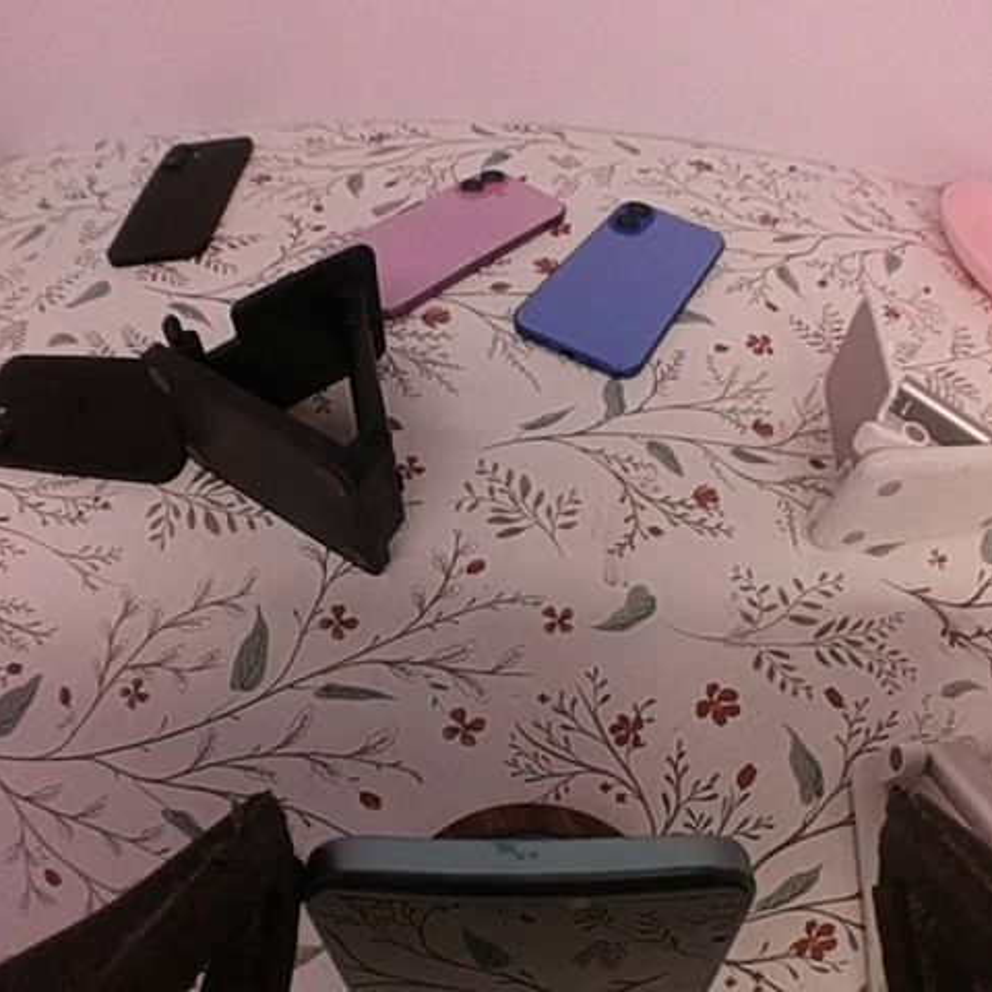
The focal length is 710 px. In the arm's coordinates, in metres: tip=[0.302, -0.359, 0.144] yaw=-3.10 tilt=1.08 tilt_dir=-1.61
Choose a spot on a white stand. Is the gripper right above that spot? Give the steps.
White stand: pixel (922, 472)
Going straight down, the gripper lands at: (587, 842)
Gap right in the picture ≈ 0.140 m
Gap up in the picture ≈ 0.137 m
Picture right, in the arm's axes = (cos(yaw), sin(yaw)) = (cos(-3.10), sin(-3.10)) = (-0.999, -0.042)
Picture up, in the arm's axes = (-sin(yaw), cos(yaw)) = (0.042, -0.999)
Move = gap right × picture right + gap up × picture up = 0.140 × (-0.999, -0.042) + 0.137 × (0.042, -0.999) = (-0.134, -0.143) m
New position = tip + move = (0.302, -0.359) + (-0.134, -0.143) = (0.168, -0.502) m
Length of the move = √((-0.134)² + (-0.143)²) = 0.196 m
Lined up (within 0.02 m)? 0.196 ≥ 0.02, so no
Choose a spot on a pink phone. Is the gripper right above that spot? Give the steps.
Pink phone: pixel (472, 232)
Going straight down, the gripper lands at: (587, 842)
Gap right in the picture ≈ -0.048 m
Gap up in the picture ≈ 0.331 m
Picture right, in the arm's axes = (cos(yaw), sin(yaw)) = (cos(-3.10), sin(-3.10)) = (-0.999, -0.042)
Picture up, in the arm's axes = (-sin(yaw), cos(yaw)) = (0.042, -0.999)
Move = gap right × picture right + gap up × picture up = -0.048 × (-0.999, -0.042) + 0.331 × (0.042, -0.999) = (0.062, -0.329) m
New position = tip + move = (0.302, -0.359) + (0.062, -0.329) = (0.364, -0.688) m
Length of the move = √(0.062² + (-0.329)²) = 0.335 m
Lined up (within 0.02 m)? 0.335 ≥ 0.02, so no
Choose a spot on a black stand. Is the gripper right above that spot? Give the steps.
Black stand: pixel (277, 443)
Going straight down, the gripper lands at: (587, 842)
Gap right in the picture ≈ -0.093 m
Gap up in the picture ≈ 0.128 m
Picture right, in the arm's axes = (cos(yaw), sin(yaw)) = (cos(-3.10), sin(-3.10)) = (-0.999, -0.042)
Picture up, in the arm's axes = (-sin(yaw), cos(yaw)) = (0.042, -0.999)
Move = gap right × picture right + gap up × picture up = -0.093 × (-0.999, -0.042) + 0.128 × (0.042, -0.999) = (0.098, -0.124) m
New position = tip + move = (0.302, -0.359) + (0.098, -0.124) = (0.400, -0.483) m
Length of the move = √(0.098² + (-0.124)²) = 0.158 m
Lined up (within 0.02 m)? 0.158 ≥ 0.02, so no
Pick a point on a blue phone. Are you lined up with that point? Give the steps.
Blue phone: pixel (623, 282)
Going straight down, the gripper lands at: (587, 842)
Gap right in the picture ≈ 0.038 m
Gap up in the picture ≈ 0.296 m
Picture right, in the arm's axes = (cos(yaw), sin(yaw)) = (cos(-3.10), sin(-3.10)) = (-0.999, -0.042)
Picture up, in the arm's axes = (-sin(yaw), cos(yaw)) = (0.042, -0.999)
Move = gap right × picture right + gap up × picture up = 0.038 × (-0.999, -0.042) + 0.296 × (0.042, -0.999) = (-0.026, -0.297) m
New position = tip + move = (0.302, -0.359) + (-0.026, -0.297) = (0.276, -0.656) m
Length of the move = √((-0.026)² + (-0.297)²) = 0.298 m
Lined up (within 0.02 m)? 0.298 ≥ 0.02, so no
